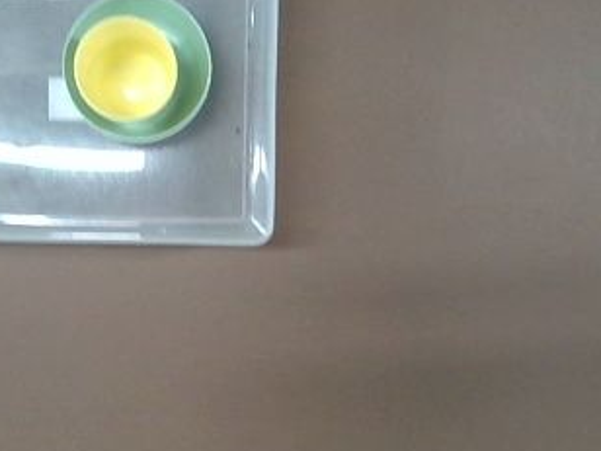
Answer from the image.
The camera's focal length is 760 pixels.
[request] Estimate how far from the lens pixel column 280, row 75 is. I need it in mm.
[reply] 665 millimetres
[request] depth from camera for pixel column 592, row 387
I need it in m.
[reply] 0.708 metres
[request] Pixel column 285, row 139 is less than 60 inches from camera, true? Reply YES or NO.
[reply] YES
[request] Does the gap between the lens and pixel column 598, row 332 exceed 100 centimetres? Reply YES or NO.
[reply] NO
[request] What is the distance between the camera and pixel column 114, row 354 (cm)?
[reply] 65.1 centimetres
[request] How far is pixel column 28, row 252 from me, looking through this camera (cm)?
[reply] 63.9 centimetres
